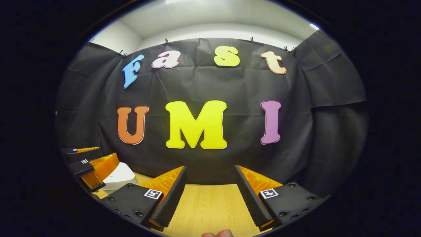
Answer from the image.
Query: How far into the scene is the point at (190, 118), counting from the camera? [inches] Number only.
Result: 22.8
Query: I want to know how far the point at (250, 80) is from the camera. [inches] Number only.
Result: 24.1
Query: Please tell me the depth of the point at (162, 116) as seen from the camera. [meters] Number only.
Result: 0.588
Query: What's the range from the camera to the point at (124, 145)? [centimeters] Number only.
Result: 56.6
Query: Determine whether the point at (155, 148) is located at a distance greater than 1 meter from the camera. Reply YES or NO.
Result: NO
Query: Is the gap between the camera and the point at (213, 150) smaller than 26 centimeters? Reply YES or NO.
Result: NO
